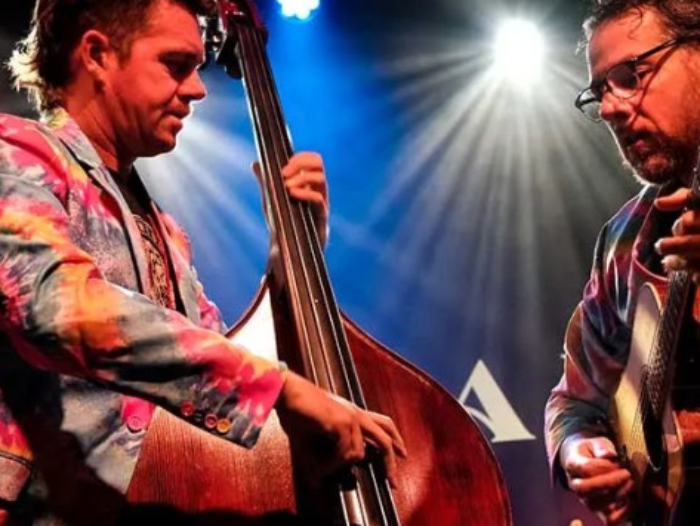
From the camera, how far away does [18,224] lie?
214 cm

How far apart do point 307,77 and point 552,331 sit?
1.86m

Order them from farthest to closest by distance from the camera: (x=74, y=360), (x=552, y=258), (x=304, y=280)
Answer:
(x=552, y=258) → (x=304, y=280) → (x=74, y=360)

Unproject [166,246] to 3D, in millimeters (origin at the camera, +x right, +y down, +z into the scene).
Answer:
(-392, -34, 2682)

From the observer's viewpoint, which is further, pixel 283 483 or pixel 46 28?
pixel 46 28

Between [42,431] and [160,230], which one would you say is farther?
[160,230]

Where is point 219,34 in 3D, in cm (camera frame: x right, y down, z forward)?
(-32, -55, 307)

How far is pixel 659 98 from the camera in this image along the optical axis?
2.72 m

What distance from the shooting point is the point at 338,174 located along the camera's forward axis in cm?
625

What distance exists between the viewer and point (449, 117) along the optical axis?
6.24 meters

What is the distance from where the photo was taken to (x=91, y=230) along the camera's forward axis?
2.34 m

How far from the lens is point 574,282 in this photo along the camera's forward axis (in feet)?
18.9

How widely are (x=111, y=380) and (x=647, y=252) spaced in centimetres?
126

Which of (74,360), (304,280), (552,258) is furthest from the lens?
(552,258)

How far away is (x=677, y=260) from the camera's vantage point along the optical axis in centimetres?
202

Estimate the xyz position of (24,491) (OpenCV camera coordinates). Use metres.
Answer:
(-0.55, 0.39, 2.11)

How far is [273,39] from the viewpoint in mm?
6523

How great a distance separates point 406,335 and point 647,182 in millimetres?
3116

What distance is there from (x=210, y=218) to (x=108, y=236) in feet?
12.9

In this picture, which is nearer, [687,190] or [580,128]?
[687,190]

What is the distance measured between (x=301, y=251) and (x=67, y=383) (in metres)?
0.59

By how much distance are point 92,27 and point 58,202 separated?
2.05 feet

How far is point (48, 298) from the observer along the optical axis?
2039 mm
